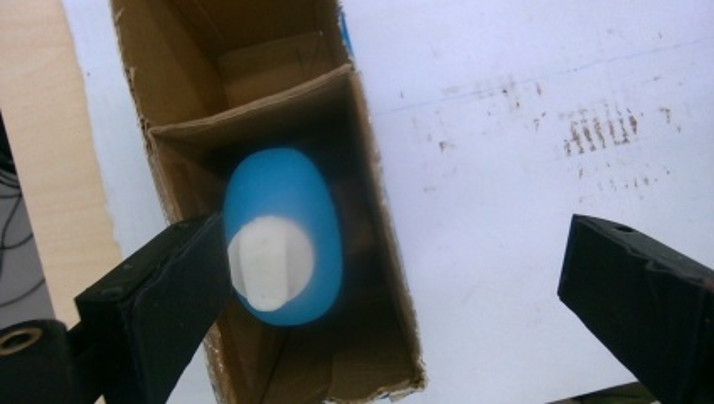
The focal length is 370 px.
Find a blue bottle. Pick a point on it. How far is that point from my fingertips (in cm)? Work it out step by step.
Where the fingertips would meet: at (388, 226), depth: about 11.4 cm
Blue bottle: at (283, 239), depth: about 13.2 cm
Ahead = object depth - fingertip depth = 13.2 - 11.4 = 1.8 cm
Right of the fingertips: about -3.6 cm
Down from the fingertips: about 0.6 cm
Total distance = sqrt(ahead^2 + right^2 + down^2) = sqrt(1.8^2 + (-3.6)^2 + 0.6^2) = 4.1 cm
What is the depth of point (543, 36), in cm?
33.3
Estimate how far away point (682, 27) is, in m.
0.337
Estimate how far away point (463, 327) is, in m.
0.337
